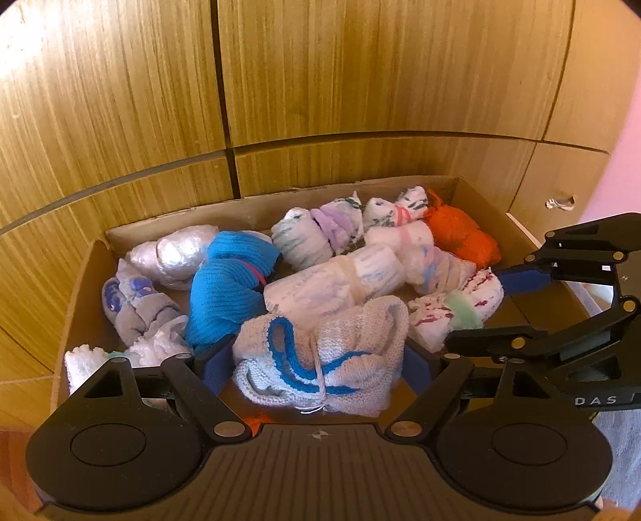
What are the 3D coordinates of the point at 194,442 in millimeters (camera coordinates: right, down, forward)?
(-27, 36, 52)

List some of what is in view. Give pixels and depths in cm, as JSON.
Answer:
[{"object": "cardboard box", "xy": [76, 289], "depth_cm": 14.0}]

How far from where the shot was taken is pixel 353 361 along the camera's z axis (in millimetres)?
118

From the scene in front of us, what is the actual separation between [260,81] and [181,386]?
160 millimetres

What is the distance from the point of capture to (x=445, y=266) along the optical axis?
0.186 m

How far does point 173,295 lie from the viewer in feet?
0.601

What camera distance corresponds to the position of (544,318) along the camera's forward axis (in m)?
0.171

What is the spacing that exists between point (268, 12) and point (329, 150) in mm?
106

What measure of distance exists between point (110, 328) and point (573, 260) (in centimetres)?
28.8

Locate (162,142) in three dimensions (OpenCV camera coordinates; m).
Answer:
(-0.099, -0.078, 0.154)

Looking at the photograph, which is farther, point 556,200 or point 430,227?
point 556,200

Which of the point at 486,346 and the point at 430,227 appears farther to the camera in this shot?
the point at 430,227

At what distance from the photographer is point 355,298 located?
16.1cm

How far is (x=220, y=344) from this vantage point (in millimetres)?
120

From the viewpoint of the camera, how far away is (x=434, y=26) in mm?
143

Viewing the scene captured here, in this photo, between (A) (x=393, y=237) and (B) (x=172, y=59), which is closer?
(B) (x=172, y=59)

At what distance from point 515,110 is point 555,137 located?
0.102 m

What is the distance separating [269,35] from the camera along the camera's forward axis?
12.9 centimetres
